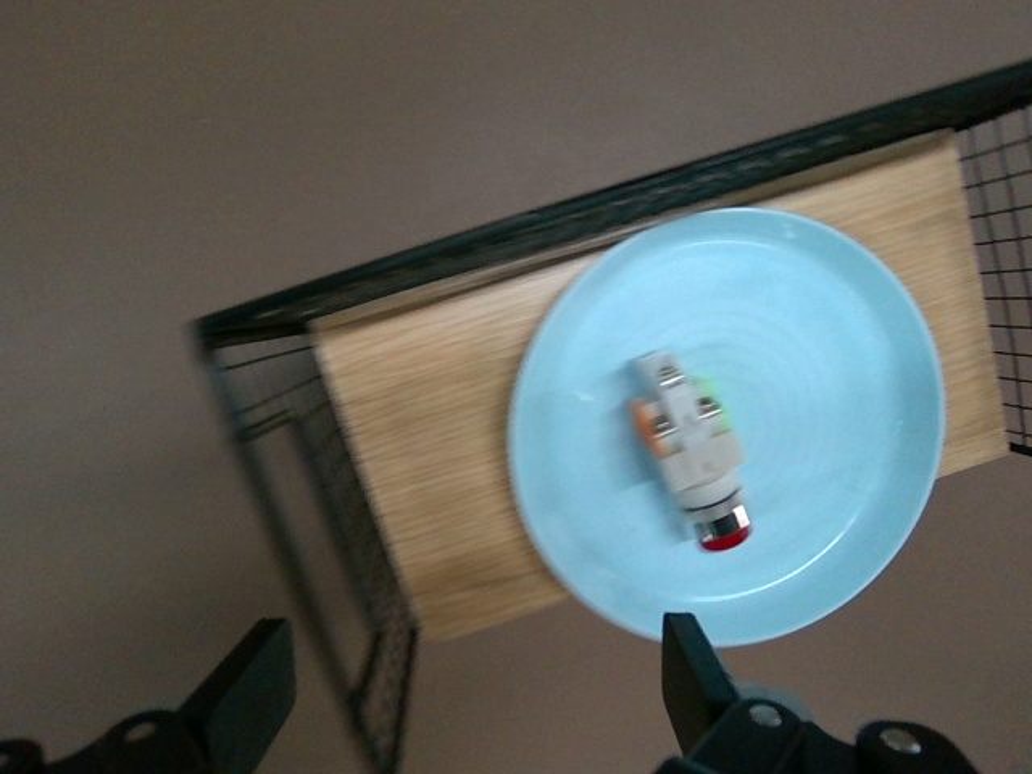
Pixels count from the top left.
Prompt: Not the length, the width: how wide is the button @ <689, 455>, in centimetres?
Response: Best guess: 3.3 cm.

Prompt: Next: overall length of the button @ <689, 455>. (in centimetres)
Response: Maybe 8.7 cm.

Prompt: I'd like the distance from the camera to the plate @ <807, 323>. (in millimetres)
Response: It's 265 mm away.

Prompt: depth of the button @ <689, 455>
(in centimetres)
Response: About 24.9 cm from the camera.

